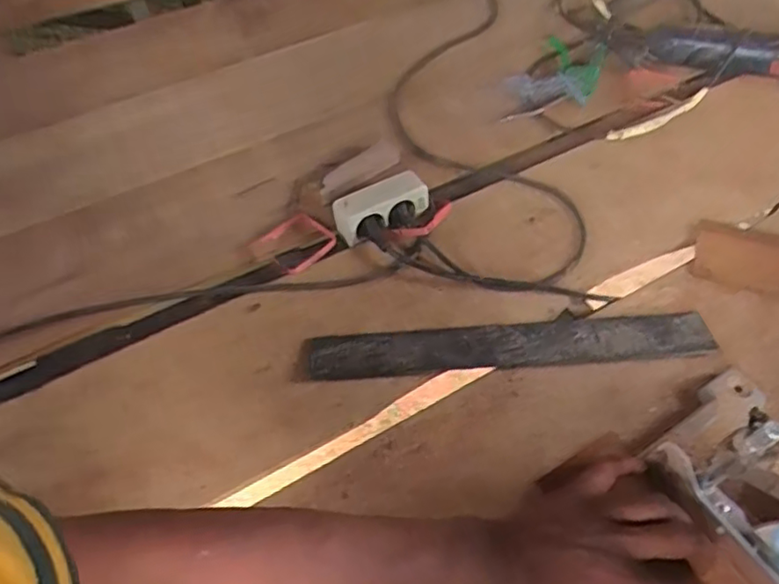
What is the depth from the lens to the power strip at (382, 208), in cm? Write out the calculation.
Edge pixels: (336, 227), (426, 185)
Physical size across the view: about 11.4 cm
Size in pixels = sqrt((426 - 336)^2 + (227 - 185)^2) = 99 px
Focal length: about 620 px
Depth = focal length * physical size / size in pixels = 620 * 11.4 / 99 = 71.4 cm
